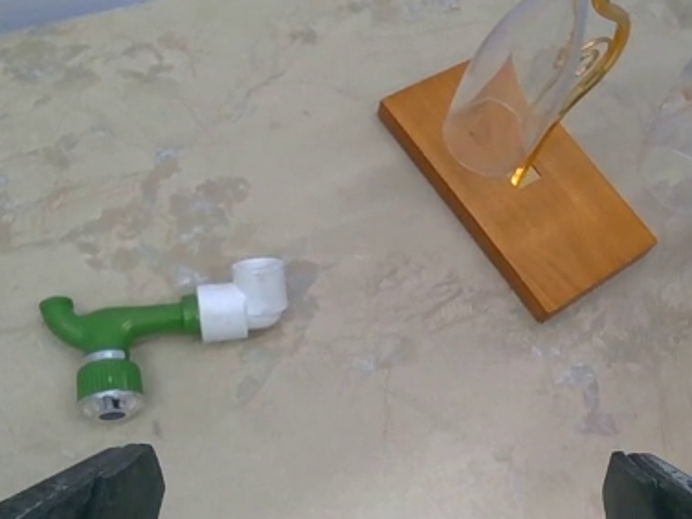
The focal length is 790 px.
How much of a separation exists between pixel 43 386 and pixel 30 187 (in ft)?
0.48

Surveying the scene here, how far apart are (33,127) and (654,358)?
19.05 inches

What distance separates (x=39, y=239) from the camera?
21.81 inches

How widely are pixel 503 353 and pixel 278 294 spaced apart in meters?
0.17

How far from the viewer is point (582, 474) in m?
0.52

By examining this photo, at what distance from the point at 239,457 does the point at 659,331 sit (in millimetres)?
328

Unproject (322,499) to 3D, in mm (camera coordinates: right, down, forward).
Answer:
(-15, 153, 494)

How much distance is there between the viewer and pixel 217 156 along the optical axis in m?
0.60

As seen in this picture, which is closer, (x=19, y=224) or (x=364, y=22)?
(x=19, y=224)

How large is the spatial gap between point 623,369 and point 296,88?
0.33 m

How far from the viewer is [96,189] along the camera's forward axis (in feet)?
1.89

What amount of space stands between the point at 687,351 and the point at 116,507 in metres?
0.54

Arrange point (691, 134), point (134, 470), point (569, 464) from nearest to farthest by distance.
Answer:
point (134, 470) < point (691, 134) < point (569, 464)

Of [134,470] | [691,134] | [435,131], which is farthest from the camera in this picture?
[435,131]

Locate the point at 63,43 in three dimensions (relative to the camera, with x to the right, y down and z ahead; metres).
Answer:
(-0.210, -0.161, 0.633)

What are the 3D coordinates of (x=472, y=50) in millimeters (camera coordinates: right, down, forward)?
(111, -179, 691)

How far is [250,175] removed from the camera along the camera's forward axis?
0.60m

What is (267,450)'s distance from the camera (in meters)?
0.51

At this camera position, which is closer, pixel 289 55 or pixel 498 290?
pixel 498 290

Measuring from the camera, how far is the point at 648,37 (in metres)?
0.73

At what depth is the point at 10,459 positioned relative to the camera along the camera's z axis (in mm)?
483

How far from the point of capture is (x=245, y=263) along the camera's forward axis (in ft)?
1.72

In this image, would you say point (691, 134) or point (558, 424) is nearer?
point (691, 134)
